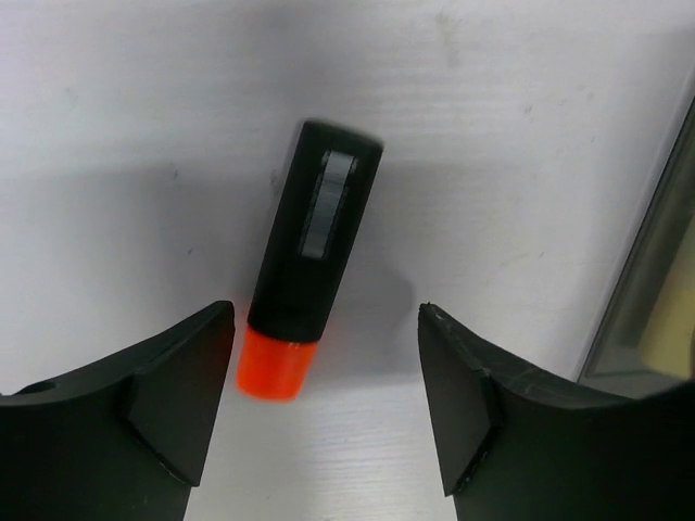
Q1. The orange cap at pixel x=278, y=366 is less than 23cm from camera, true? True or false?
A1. True

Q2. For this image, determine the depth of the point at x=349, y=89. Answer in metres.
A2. 0.120m

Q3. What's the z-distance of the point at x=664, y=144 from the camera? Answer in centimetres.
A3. 13.5cm

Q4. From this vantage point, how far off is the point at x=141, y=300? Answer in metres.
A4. 0.154m

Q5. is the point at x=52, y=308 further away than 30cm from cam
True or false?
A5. False

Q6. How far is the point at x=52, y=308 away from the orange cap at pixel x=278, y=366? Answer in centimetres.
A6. 8.5cm

